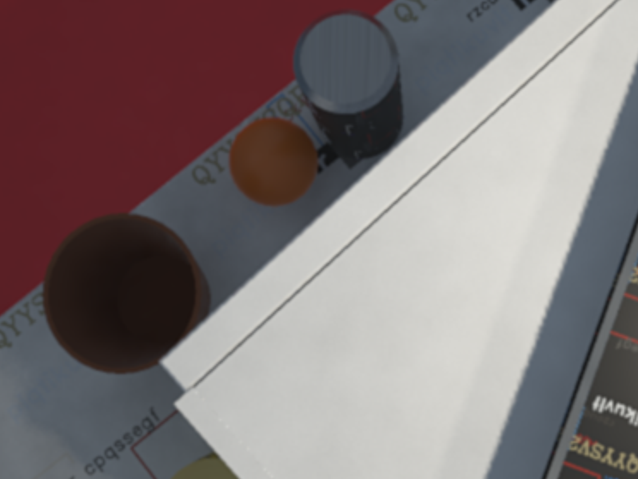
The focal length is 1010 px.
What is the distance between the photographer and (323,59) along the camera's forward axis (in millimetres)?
504

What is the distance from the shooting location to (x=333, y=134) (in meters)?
0.569

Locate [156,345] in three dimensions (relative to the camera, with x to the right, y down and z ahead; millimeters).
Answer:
(-99, 65, 622)

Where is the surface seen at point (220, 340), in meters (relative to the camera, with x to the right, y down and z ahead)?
(-0.033, 0.034, 0.344)

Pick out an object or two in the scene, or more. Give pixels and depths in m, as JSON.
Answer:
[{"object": "cup", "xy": [124, 292], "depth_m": 0.635}, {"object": "ball", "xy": [273, 162], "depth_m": 0.584}]

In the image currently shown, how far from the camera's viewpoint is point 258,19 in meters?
1.508

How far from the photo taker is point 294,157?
58.7 centimetres

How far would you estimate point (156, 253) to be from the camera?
630 millimetres

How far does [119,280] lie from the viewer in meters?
0.633

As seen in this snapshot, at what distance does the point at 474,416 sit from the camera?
1.093 ft

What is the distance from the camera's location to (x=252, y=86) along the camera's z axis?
59.01 inches
